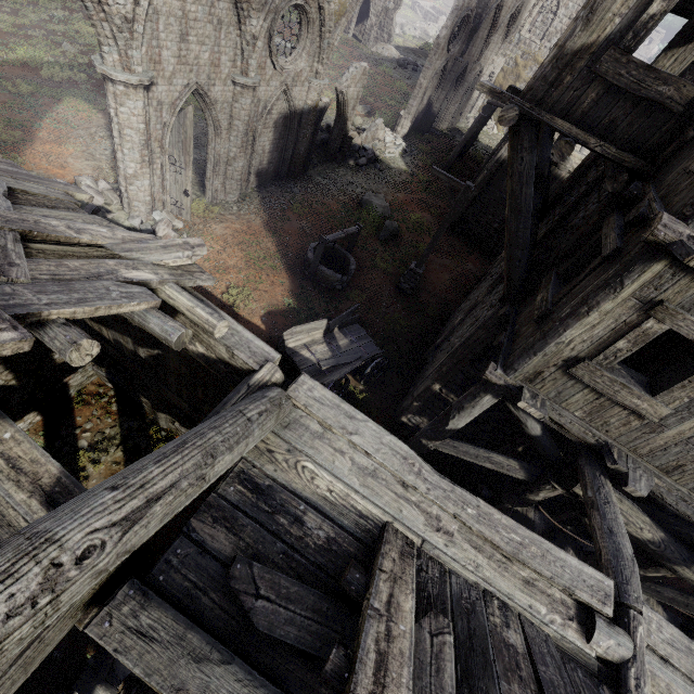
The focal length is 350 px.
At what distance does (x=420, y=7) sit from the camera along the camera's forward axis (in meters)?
57.2

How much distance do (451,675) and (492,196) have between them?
19131mm

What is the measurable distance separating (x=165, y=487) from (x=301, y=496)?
1709 mm

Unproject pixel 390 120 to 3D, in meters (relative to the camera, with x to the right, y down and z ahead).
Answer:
(3.24, -16.67, 25.58)

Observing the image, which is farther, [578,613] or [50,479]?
[578,613]

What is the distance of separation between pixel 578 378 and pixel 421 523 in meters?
3.36

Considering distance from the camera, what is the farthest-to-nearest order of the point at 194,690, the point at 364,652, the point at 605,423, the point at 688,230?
the point at 605,423 > the point at 688,230 > the point at 194,690 > the point at 364,652

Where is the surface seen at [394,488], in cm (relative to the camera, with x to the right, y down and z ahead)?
(53, 160, 393)

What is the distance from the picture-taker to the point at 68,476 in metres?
2.97

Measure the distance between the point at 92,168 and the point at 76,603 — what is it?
15.7 m

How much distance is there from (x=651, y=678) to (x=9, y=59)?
91.5 ft

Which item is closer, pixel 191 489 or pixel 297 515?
pixel 191 489

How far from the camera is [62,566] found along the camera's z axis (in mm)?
1542

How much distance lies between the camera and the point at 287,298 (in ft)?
41.1

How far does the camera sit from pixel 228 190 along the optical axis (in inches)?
564

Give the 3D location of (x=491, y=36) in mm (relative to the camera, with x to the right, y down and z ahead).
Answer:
(10306, -22117, 24703)

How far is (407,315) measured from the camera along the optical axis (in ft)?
46.7

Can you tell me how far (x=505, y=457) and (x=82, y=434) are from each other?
934 cm

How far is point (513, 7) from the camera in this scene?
24.5 metres

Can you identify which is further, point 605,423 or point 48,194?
point 605,423

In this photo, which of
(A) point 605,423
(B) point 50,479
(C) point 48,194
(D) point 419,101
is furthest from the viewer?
(D) point 419,101

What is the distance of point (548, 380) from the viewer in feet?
17.9

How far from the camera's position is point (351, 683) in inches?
75.7
